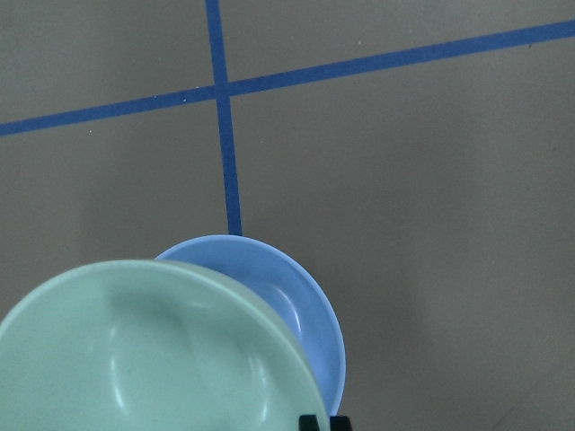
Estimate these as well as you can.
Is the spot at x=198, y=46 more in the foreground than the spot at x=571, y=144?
nope
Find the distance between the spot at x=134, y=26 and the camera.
~311 mm
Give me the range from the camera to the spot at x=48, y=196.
~327 mm
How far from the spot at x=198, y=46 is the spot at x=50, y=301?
~206 mm
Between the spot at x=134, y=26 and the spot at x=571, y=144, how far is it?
~309 mm
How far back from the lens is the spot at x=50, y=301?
~173 mm
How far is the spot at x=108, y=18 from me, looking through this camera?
~316 mm
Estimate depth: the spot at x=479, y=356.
~258 mm
